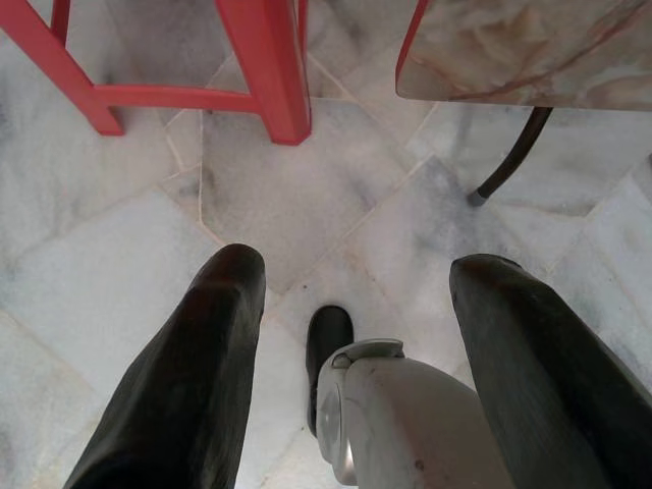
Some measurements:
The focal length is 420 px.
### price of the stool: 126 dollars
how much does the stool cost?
126 dollars

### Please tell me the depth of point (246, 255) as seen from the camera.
around 0.097 m

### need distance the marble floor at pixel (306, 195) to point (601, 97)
around 0.399 m

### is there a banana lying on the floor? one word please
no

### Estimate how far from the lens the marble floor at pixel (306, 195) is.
around 0.647 m

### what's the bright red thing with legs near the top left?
it looks like a red stool or chair, with only its lower part in view.

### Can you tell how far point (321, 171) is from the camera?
around 0.652 m

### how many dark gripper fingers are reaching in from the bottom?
two

